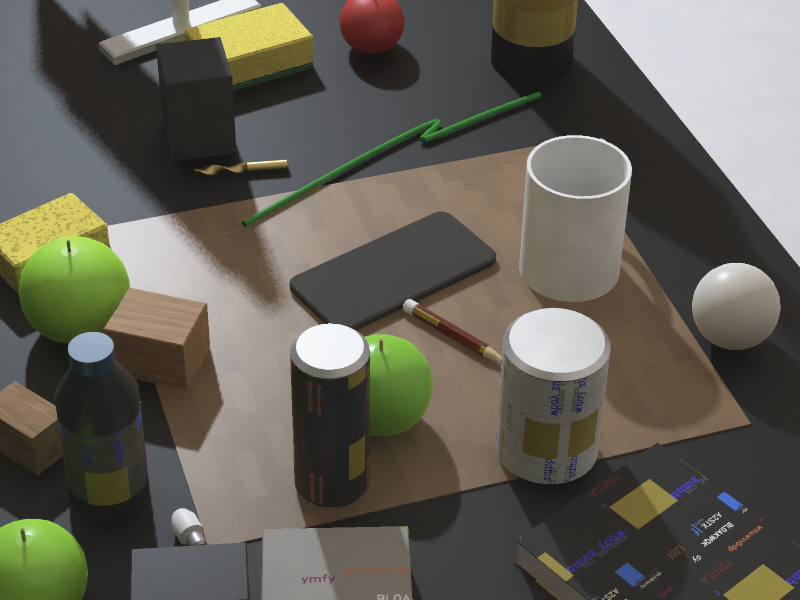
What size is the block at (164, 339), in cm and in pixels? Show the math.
Actual size ≈ 8.3 cm
Edge pixels: (104, 327), (208, 349)
Size in pixels = √((208 - 104)² + (349 - 327)²) = 106 px
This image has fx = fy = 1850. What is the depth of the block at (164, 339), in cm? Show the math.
Distance = focal length · actual size / size in pixels = 1850 · 8.3 / 106 = 144.9 cm
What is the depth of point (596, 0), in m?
3.077
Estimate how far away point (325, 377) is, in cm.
121.3
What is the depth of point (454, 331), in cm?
142.8
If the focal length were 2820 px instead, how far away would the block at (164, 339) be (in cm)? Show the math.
Distance = focal length · actual size / size in pixels = 2820 · 8.3 / 106 = 220.8 cm
